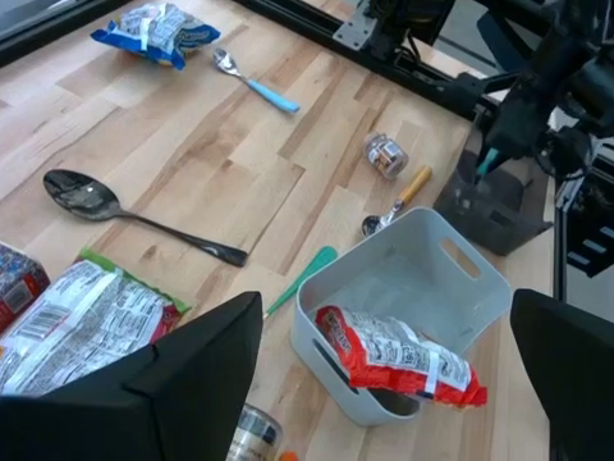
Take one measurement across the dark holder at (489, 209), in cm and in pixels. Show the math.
Real size: about 13.2 cm
Opposite edges: (452, 175), (549, 226)
Size in pixels = sqrt((549 - 452)^2 + (226 - 175)^2) = 110 px
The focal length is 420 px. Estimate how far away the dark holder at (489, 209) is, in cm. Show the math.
Depth = focal length * real size / size in pixels = 420 * 13.2 / 110 = 50.4 cm
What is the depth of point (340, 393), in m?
0.358
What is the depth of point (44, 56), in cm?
50.0
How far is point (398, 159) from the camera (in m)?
0.545
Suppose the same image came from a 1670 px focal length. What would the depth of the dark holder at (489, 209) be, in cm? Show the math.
Depth = focal length * real size / size in pixels = 1670 * 13.2 / 110 = 200.4 cm
